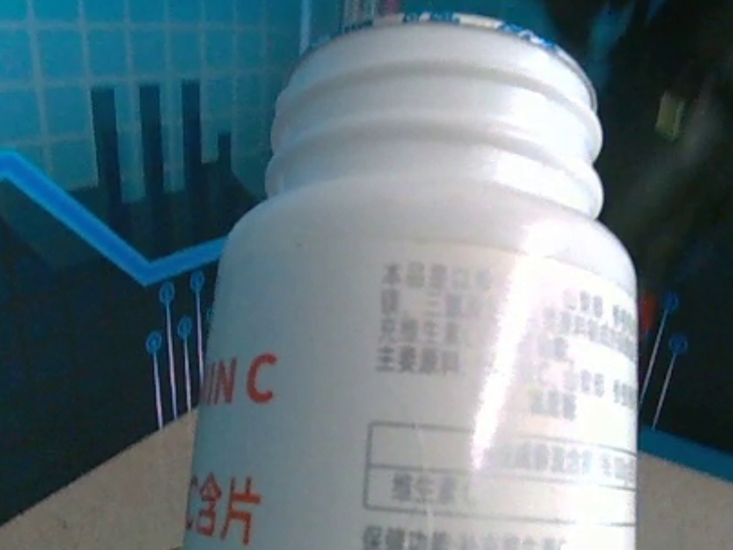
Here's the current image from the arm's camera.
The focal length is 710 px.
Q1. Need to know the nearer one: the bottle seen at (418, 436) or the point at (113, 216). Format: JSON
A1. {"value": "bottle seen at (418, 436)"}

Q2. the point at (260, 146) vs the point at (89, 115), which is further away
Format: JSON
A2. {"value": "point at (260, 146)"}

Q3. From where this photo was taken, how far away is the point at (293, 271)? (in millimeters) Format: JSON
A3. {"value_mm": 57}

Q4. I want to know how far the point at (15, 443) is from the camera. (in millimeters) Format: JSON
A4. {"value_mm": 499}

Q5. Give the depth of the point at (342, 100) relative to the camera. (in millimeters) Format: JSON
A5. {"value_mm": 64}

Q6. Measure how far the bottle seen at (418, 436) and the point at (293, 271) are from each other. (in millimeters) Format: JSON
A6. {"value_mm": 17}

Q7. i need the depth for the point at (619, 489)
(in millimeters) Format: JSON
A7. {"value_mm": 59}

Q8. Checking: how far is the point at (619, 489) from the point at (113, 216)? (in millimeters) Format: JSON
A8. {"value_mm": 524}

